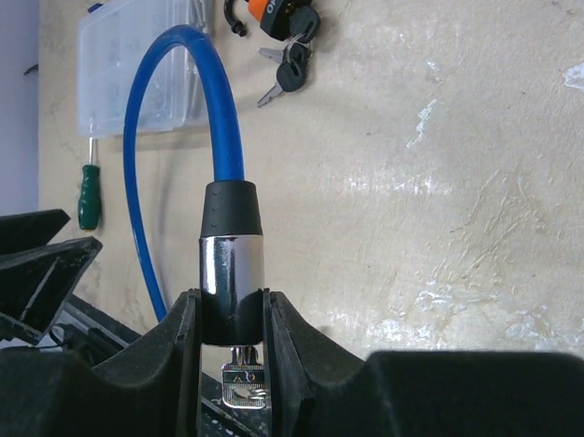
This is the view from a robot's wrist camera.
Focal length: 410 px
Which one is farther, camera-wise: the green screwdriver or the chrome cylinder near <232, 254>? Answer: The green screwdriver.
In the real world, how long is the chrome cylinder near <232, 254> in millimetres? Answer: Approximately 36 mm.
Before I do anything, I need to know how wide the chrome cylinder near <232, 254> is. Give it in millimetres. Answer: About 20 mm across.
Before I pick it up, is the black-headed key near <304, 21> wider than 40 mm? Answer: no
